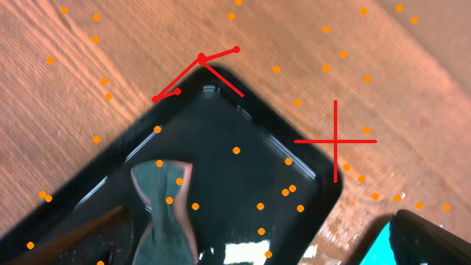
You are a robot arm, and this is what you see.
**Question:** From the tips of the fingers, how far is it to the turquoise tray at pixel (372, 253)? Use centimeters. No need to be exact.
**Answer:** I estimate 25 centimetres.

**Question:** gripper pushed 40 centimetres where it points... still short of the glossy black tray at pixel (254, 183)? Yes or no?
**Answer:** No

